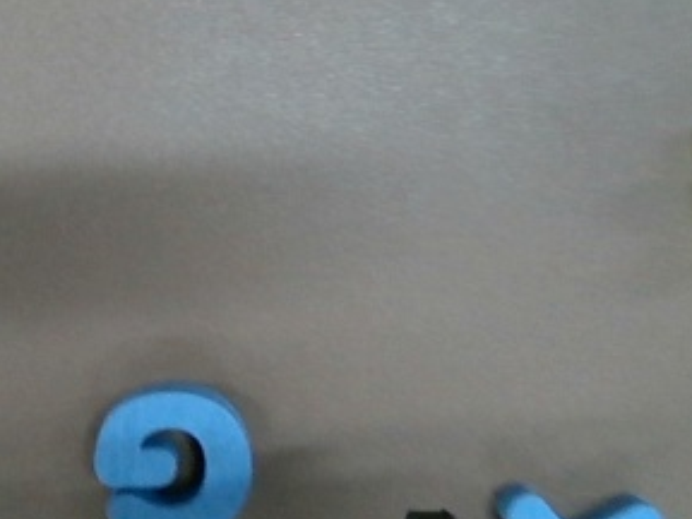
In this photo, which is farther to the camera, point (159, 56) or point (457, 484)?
point (457, 484)

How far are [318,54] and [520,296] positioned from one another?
0.212ft

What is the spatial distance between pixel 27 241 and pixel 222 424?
5.3 centimetres

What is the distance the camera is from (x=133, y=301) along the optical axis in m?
0.185

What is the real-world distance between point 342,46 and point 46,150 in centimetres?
6.3

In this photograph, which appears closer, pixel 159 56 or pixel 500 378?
pixel 159 56

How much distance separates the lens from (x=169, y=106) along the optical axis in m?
0.182

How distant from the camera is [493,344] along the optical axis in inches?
7.87

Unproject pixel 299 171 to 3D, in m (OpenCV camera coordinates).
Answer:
(-0.010, -0.018, 0.188)

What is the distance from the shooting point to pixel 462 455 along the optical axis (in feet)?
0.662

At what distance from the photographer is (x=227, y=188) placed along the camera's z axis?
0.186m

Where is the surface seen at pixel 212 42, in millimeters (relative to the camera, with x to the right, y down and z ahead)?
(-27, -43, 182)

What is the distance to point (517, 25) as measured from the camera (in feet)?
0.630

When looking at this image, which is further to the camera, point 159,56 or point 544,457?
point 544,457

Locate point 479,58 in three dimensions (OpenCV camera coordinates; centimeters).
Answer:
(2.6, -4.1, 19.2)

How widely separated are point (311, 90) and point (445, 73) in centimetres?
2.7

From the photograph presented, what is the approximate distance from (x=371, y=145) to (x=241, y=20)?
3.6 cm

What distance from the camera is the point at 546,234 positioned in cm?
19.9

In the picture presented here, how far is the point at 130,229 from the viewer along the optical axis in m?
0.183

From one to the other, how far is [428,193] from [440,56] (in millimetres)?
28

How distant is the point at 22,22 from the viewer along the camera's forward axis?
17.4cm
